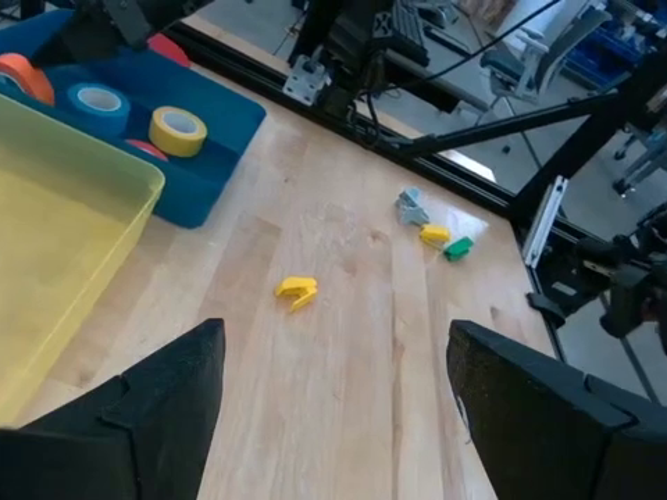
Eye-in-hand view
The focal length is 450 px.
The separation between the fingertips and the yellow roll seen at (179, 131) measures 0.43 m.
